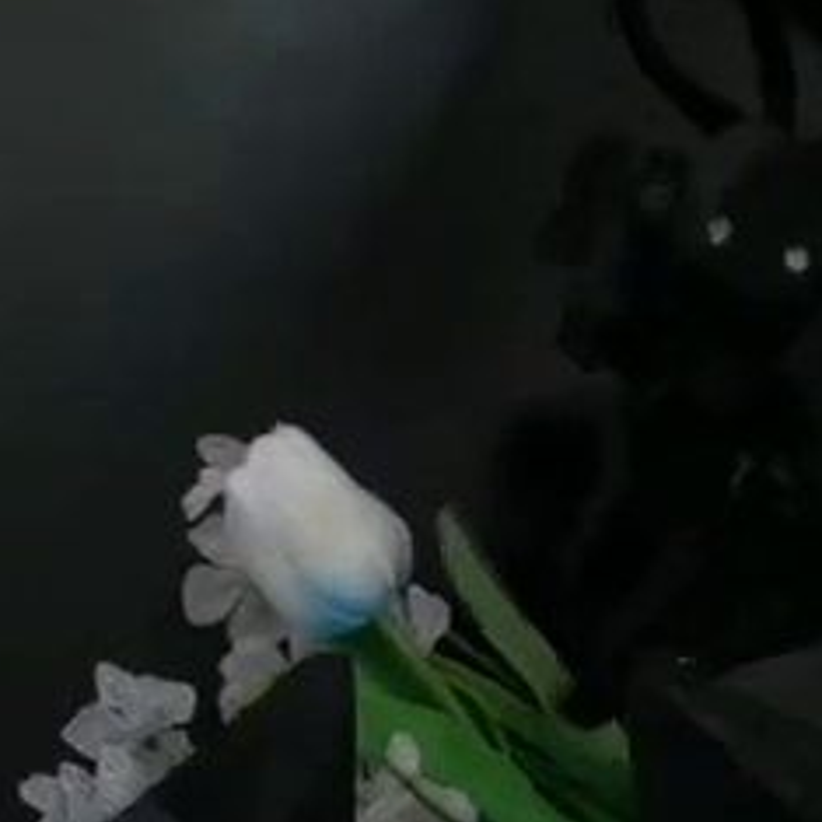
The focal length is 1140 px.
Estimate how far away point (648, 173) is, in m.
0.242
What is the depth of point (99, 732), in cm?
27.1
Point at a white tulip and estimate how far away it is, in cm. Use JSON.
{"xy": [323, 540], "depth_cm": 24.8}
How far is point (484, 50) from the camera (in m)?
0.495
